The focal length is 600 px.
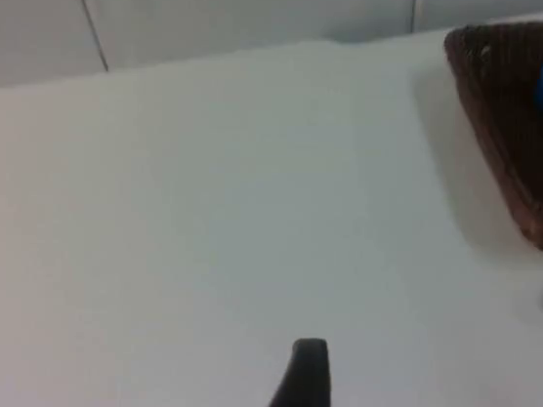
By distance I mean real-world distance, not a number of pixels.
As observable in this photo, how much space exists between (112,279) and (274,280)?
0.459 ft

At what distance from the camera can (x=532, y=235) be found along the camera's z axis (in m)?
0.493

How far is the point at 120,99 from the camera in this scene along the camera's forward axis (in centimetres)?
71.3

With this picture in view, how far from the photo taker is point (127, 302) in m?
0.502

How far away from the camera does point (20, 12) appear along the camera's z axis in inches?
26.60

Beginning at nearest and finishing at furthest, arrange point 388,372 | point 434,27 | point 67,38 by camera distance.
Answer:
point 388,372, point 67,38, point 434,27

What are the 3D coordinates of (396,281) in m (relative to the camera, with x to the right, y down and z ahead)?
(0.104, 0.065, 0.495)

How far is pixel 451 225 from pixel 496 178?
0.199ft

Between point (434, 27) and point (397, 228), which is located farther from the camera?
point (434, 27)

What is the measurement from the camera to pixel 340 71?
2.377 feet

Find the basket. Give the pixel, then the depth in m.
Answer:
[530, 136], 0.595 m

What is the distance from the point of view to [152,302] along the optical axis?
0.500m

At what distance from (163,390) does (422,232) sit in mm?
257

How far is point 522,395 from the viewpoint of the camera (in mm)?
416

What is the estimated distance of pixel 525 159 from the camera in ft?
1.872

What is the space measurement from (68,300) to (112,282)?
0.037 metres

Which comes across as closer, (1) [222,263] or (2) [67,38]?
(1) [222,263]

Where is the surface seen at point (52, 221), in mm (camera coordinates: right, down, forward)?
(-207, 17, 576)
